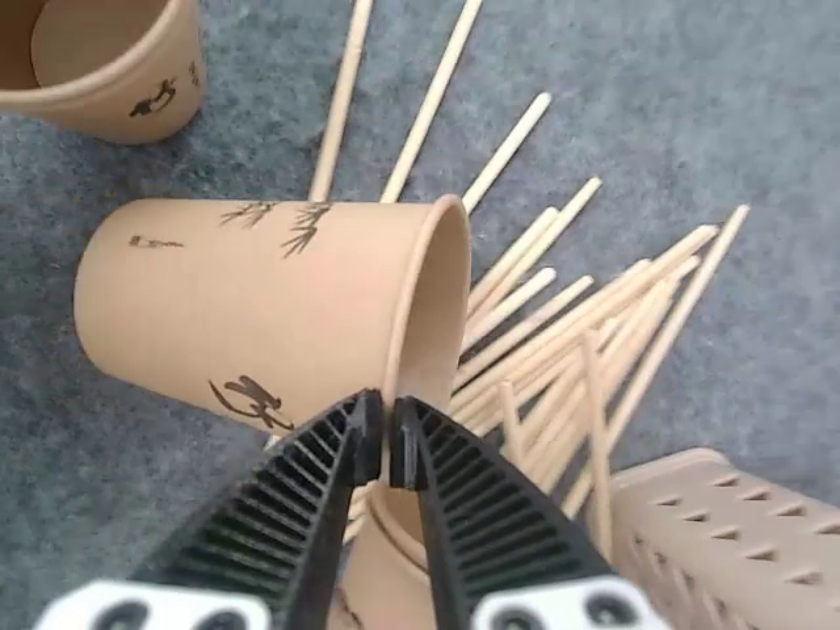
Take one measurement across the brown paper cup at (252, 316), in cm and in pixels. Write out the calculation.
Actual span: about 12.2 cm
Edges: (76, 319), (463, 314)
Apparent span = sqrt((463 - 76)^2 + (319 - 314)^2) = 387 px
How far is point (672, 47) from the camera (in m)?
0.250
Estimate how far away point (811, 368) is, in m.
0.278
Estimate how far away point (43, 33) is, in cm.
19.2
